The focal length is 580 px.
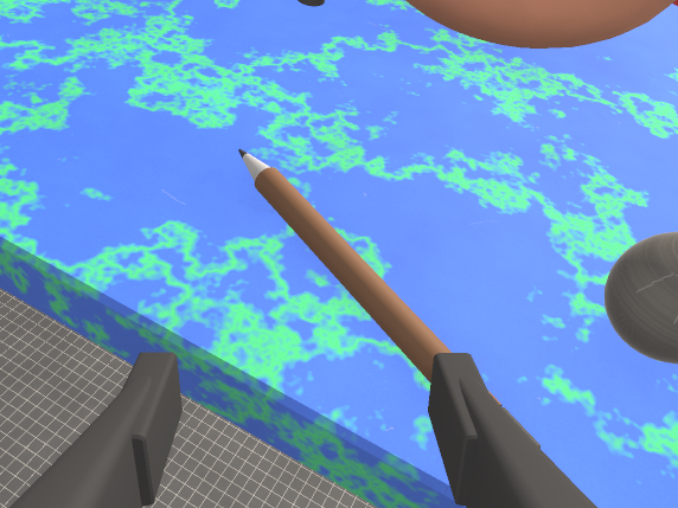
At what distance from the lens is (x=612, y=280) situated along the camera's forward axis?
18.0 cm

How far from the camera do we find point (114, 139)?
219mm

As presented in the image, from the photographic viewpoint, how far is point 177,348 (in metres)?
0.164

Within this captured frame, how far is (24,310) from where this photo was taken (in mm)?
955

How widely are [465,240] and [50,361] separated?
87.0 cm

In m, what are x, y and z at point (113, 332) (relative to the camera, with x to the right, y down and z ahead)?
(-0.070, 0.024, 0.177)

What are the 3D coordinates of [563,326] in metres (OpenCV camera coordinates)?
(0.072, 0.023, 0.191)

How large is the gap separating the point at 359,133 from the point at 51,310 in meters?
0.139

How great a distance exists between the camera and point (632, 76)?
0.331 m

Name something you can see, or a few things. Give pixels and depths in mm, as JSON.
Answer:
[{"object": "pen", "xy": [351, 270], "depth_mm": 179}, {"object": "ball", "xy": [677, 297], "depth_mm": 162}, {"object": "bowl", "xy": [536, 4], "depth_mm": 269}]

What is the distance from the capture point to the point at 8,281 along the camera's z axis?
7.47 inches

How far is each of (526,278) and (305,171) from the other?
0.296ft

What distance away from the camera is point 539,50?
13.21 inches

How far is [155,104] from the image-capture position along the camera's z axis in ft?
0.784
